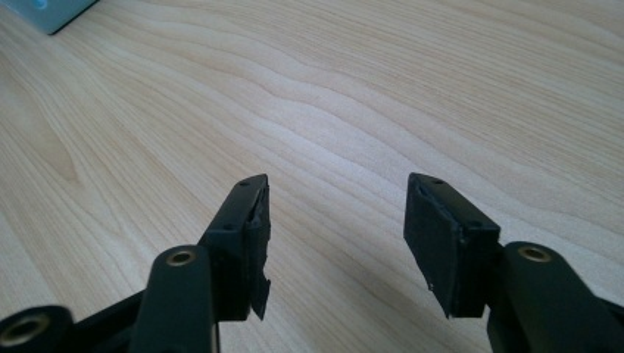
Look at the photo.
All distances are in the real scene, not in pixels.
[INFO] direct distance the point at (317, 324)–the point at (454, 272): 3 inches.
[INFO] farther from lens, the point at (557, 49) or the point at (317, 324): The point at (557, 49).
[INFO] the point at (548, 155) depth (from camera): 5 inches.
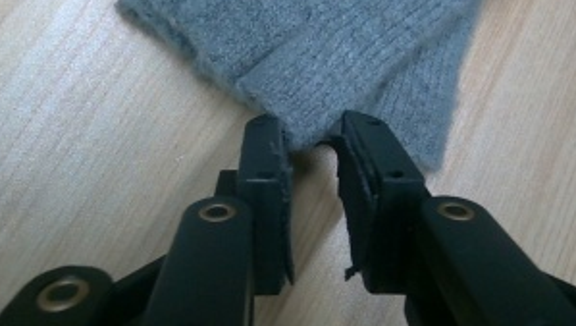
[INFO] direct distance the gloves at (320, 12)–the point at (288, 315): 3 inches.
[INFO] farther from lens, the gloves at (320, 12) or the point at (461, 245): The gloves at (320, 12).
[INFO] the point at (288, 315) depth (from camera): 4 inches.
